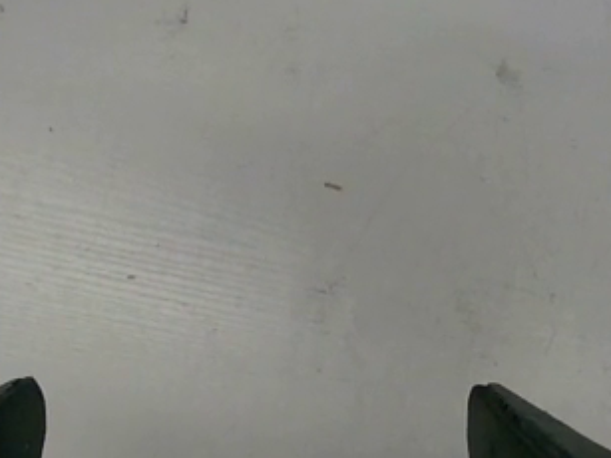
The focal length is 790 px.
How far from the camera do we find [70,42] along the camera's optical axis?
428 mm

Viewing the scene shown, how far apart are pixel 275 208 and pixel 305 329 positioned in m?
0.069

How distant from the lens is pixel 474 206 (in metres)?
0.465

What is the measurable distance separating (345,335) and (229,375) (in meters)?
0.068

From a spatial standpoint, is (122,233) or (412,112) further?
(412,112)

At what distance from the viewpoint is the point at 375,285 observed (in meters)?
0.444

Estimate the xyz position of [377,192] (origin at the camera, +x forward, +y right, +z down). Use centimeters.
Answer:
(45.3, 4.1, -2.0)

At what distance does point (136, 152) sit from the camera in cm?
42.6

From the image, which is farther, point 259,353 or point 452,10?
point 452,10

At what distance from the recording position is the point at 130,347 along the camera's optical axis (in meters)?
0.409

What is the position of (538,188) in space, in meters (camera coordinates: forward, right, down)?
(0.475, 0.139, -0.024)

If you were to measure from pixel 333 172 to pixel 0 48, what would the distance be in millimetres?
190

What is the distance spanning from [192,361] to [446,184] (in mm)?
179

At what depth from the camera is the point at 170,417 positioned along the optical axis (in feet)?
1.338

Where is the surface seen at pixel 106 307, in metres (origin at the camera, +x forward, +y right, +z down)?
(0.410, -0.105, 0.042)

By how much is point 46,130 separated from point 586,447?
367 millimetres

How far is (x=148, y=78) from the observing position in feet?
1.424

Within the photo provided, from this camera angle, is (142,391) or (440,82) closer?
(142,391)

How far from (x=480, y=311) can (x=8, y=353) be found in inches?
10.33

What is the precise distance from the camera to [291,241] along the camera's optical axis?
0.438 meters

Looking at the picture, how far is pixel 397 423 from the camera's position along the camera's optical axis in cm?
43.4
